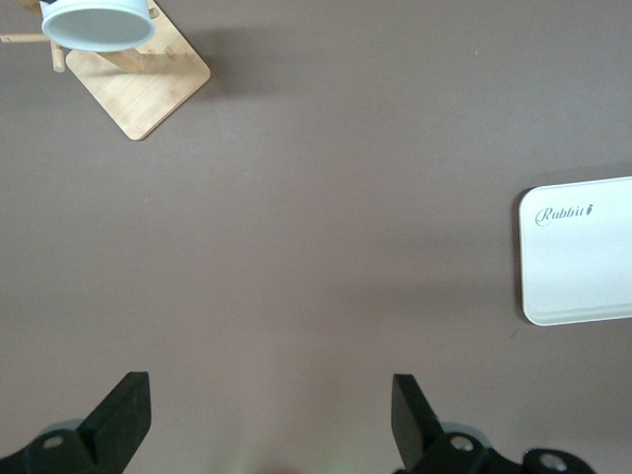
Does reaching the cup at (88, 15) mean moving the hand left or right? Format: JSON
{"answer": "left"}
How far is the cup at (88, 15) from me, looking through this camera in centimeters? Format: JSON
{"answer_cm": 33.7}
